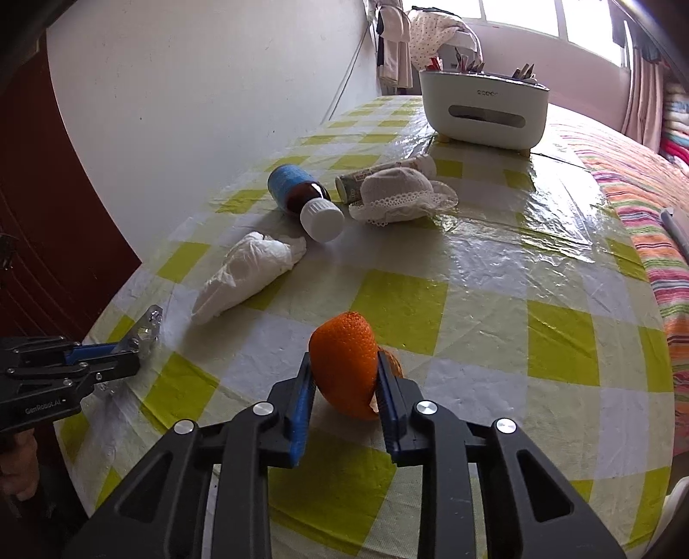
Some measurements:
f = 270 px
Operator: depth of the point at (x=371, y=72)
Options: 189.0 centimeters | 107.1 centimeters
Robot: 107.1 centimeters
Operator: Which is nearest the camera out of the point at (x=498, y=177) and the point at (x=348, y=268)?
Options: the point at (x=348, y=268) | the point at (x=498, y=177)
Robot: the point at (x=348, y=268)
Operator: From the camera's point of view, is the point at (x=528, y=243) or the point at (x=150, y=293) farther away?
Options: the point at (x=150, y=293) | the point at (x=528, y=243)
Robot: the point at (x=150, y=293)
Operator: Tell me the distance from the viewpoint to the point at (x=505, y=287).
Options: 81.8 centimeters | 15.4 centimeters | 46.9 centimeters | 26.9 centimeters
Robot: 15.4 centimeters
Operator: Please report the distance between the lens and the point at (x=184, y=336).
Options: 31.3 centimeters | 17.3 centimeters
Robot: 17.3 centimeters
